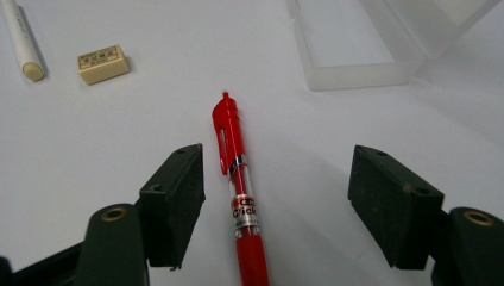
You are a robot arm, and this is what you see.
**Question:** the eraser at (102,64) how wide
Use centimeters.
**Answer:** Approximately 3.3 centimeters.

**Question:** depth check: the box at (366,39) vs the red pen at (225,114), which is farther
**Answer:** The box.

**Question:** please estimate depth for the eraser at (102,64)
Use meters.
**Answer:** The camera is 0.187 meters from the eraser at (102,64).

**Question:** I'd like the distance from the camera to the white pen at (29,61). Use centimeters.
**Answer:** About 19.5 centimeters.

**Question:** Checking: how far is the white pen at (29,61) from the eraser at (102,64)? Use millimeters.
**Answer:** Approximately 62 millimeters.

